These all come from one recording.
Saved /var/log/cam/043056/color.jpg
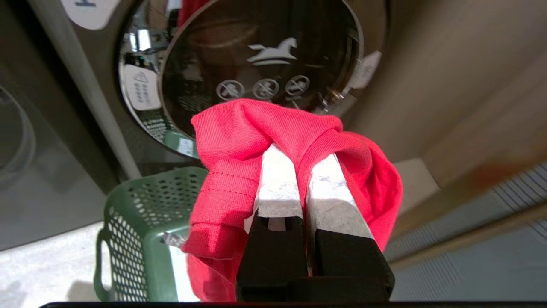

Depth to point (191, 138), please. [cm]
approx. 60.1cm
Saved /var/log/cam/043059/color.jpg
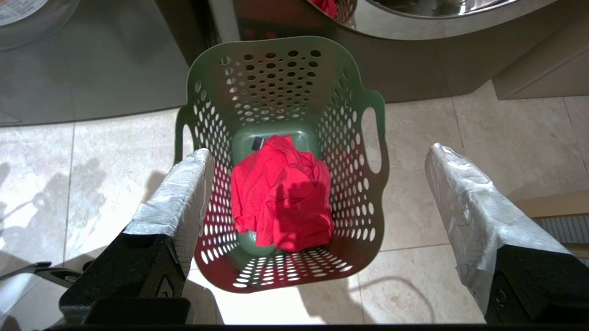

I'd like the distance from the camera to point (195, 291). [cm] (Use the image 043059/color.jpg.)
approx. 63.8cm
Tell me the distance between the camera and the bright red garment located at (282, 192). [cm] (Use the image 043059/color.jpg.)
approx. 62.3cm
